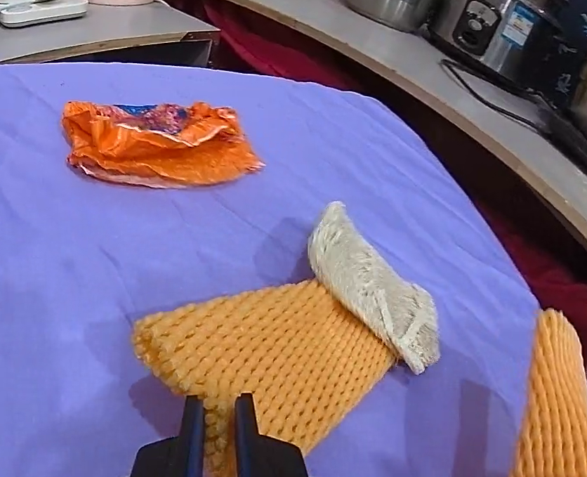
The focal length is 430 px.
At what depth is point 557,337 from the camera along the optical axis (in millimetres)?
169

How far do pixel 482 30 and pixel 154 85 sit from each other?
0.62 metres

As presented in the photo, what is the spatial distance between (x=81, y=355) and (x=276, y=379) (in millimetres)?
85

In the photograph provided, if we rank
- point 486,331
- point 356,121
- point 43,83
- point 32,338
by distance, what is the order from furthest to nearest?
point 356,121 > point 43,83 > point 486,331 > point 32,338

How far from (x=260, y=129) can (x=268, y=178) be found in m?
0.07

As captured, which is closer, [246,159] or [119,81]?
[246,159]

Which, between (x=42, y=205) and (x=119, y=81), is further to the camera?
(x=119, y=81)

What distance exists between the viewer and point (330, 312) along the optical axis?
0.20m

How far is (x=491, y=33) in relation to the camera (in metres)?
0.67

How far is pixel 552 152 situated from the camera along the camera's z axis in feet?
1.81

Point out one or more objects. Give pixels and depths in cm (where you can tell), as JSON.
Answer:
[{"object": "curved counter", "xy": [428, 50], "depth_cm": 71.9}, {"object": "rice cooker", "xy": [498, 15], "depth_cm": 64.6}, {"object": "flat orange foam net", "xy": [274, 360]}, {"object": "orange snack wrapper", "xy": [158, 142], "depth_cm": 23.7}, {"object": "beige scrap", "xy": [379, 289], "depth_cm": 22.3}]

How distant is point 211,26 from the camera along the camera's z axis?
0.63m

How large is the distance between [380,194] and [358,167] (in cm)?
3.4

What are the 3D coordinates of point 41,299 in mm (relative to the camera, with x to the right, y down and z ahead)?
(-114, 26, 172)

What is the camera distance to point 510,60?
0.69 m

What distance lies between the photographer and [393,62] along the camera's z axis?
1.802 feet

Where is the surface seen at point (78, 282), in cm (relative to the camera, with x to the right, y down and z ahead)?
(-10.1, 1.9, 18.6)

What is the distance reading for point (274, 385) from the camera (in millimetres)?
145
